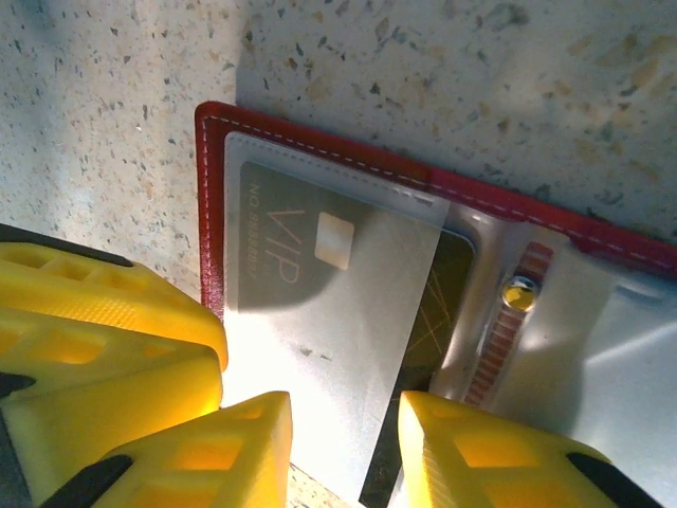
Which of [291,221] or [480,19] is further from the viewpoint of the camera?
[291,221]

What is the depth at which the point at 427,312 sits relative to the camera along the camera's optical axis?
82mm

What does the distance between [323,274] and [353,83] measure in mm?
40

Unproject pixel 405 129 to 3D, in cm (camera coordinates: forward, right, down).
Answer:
(7.6, 1.2, -2.4)

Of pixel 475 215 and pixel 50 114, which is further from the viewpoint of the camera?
pixel 50 114

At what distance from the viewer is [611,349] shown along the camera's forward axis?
0.067m

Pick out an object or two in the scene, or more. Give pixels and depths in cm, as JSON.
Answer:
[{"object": "dark card", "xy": [444, 287], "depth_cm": 7.8}, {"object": "silver credit card", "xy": [339, 319], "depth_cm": 9.6}]

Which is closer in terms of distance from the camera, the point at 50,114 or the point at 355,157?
the point at 355,157

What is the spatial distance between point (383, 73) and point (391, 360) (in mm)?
59

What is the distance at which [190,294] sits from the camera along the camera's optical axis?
0.141 meters

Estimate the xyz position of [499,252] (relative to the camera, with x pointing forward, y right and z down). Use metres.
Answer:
(0.071, 0.028, -0.001)

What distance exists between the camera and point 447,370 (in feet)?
0.279

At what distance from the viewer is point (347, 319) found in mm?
94

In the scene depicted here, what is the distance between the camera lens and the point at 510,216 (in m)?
0.069

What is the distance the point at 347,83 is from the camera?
0.079 m

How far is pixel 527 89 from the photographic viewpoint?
0.206ft

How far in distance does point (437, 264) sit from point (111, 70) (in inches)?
4.37
